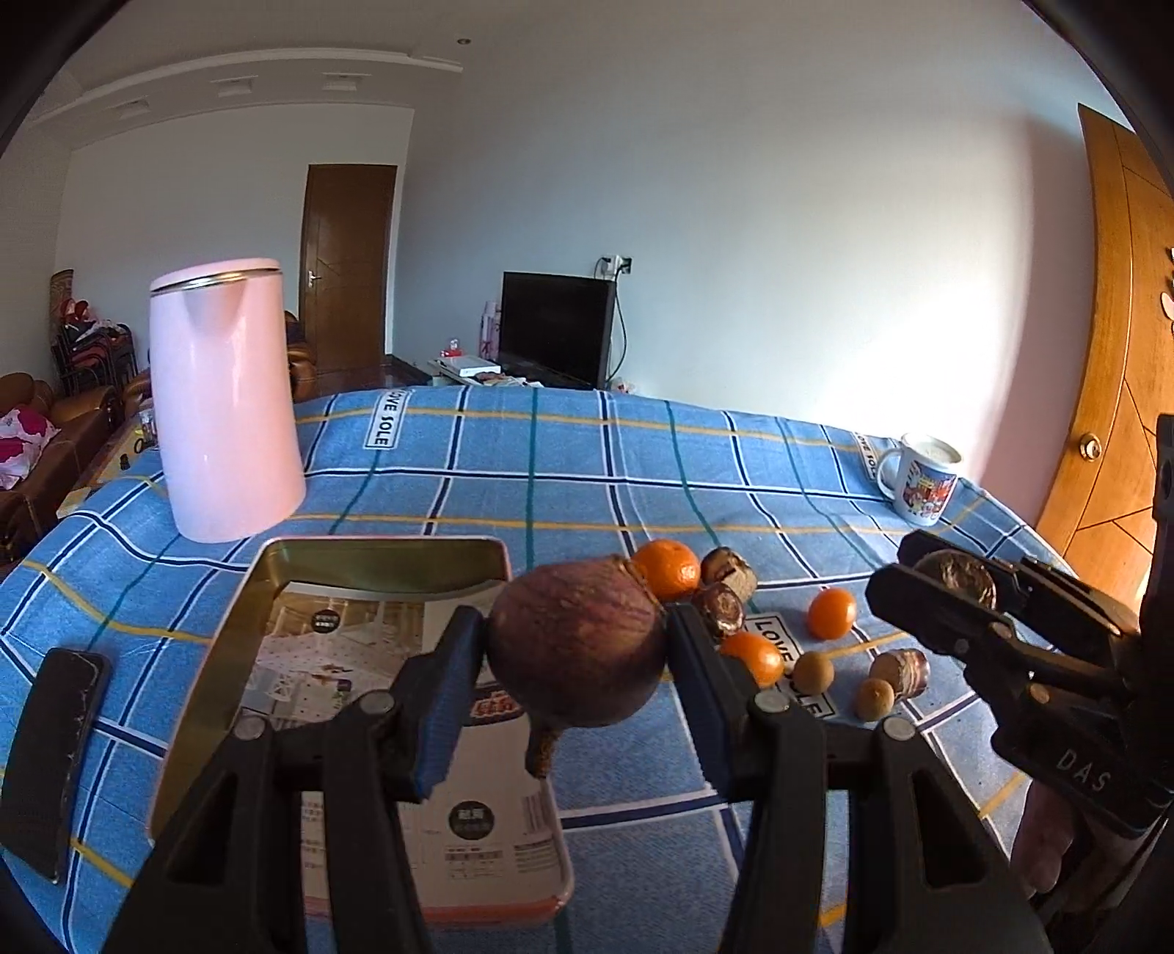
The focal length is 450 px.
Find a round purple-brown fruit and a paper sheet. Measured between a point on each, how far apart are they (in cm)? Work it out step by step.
Round purple-brown fruit: pixel (575, 649), depth ≈ 10.3 cm
Paper sheet: pixel (353, 645), depth ≈ 22.3 cm
Offset in the image plane ≈ 13.4 cm
Depth offset = 22.3 − 10.3 = 12.0 cm
Total distance = √(offset in the image plane² + depth offset²) = √(13.4² + 12.0²) = 18.0 cm
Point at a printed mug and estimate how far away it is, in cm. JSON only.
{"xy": [920, 476], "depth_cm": 43.4}
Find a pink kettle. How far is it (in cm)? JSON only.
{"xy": [223, 399], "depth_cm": 24.9}
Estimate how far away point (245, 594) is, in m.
0.19
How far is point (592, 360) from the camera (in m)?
1.72
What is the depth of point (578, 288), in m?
1.67
